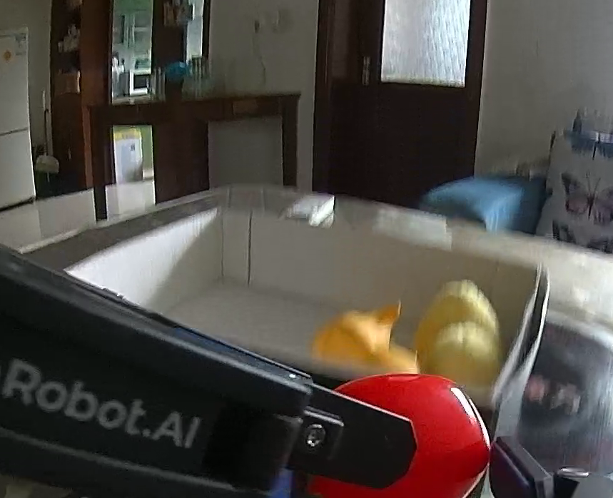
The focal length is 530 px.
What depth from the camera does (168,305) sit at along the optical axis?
428 millimetres

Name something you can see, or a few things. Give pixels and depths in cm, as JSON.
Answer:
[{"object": "ball", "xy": [419, 469], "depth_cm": 12.2}]

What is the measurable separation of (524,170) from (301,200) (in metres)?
1.210

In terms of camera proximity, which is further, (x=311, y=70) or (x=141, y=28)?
(x=141, y=28)

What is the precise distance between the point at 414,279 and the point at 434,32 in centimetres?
240.5

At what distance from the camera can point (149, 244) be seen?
0.399m

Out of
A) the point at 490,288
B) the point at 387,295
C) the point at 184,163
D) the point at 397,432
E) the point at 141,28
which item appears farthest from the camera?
the point at 141,28

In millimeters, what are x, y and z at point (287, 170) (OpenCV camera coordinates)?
(-103, -414, 2774)

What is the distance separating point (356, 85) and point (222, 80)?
0.789 meters

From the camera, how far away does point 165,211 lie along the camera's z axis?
77.6 centimetres

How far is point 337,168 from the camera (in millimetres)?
2718

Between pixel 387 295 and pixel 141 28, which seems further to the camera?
pixel 141 28

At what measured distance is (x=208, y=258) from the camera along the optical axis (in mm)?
466

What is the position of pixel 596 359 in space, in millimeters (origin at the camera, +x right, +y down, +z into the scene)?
(222, 82, 358)

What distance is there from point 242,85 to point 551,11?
167.0 cm

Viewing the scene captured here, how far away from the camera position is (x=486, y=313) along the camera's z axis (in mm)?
299

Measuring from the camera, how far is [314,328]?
1.300ft

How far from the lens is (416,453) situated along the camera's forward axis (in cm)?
12.2
